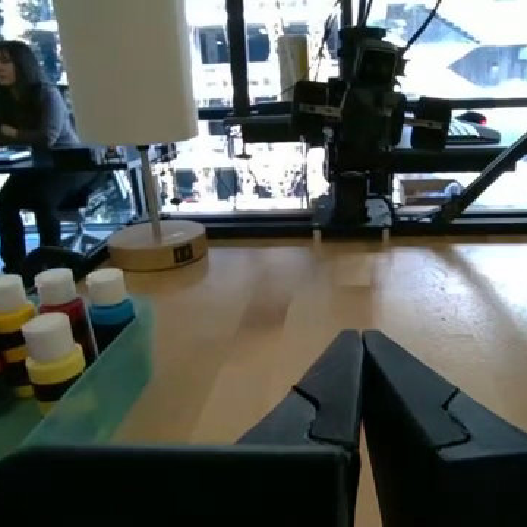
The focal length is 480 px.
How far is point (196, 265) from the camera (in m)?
0.663
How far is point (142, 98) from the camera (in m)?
0.578
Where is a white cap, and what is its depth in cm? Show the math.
Position in the image: (47, 330)
Edges: (43, 314), (54, 360)
Apparent size = √((54 − 43)² + (360 − 314)²) = 47 px
Actual size ≈ 3.0 cm
Depth = focal length × actual size ÷ apparent size = 480 × 3.0 ÷ 47 = 30.6 cm
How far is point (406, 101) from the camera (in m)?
0.543
